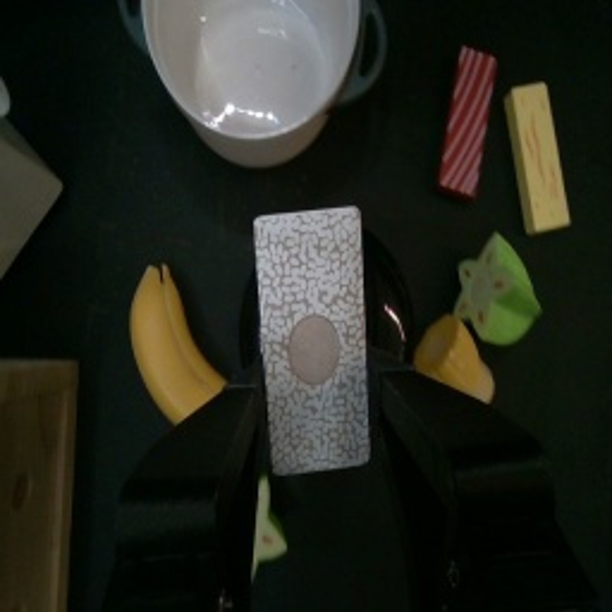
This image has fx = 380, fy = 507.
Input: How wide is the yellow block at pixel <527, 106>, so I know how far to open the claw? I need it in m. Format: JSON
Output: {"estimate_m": 0.031}
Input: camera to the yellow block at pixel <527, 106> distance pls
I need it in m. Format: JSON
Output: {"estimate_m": 0.274}
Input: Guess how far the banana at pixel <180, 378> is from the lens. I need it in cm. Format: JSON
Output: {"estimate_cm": 23.2}
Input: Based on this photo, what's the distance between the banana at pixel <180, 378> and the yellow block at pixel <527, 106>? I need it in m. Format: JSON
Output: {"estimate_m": 0.284}
